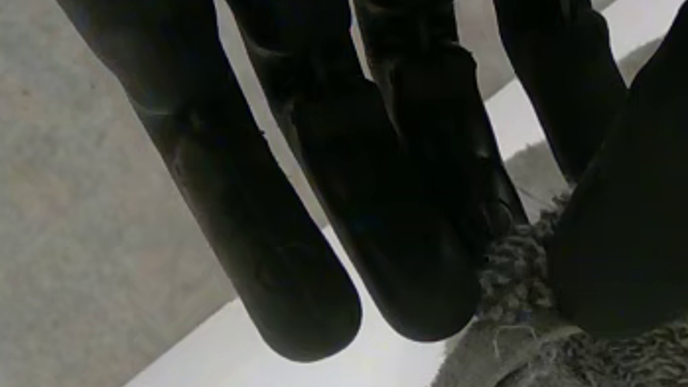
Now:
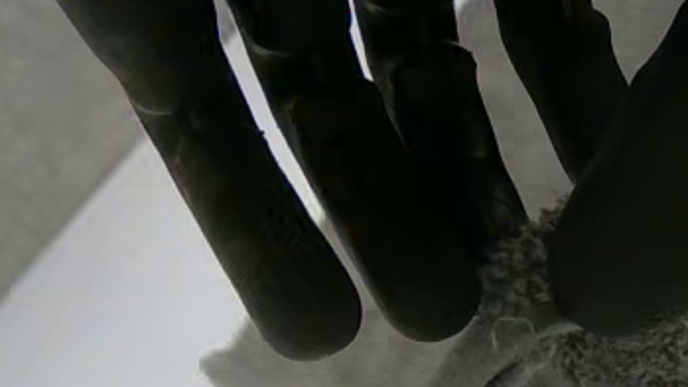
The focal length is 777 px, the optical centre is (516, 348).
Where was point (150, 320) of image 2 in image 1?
[307, 385]
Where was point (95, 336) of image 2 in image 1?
out of view
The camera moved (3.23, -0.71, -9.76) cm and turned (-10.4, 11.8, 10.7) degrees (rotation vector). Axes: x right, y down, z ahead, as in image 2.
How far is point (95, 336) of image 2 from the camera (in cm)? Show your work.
Same point in image 1: out of view, so can't triangulate
Depth ~ 51.2 cm
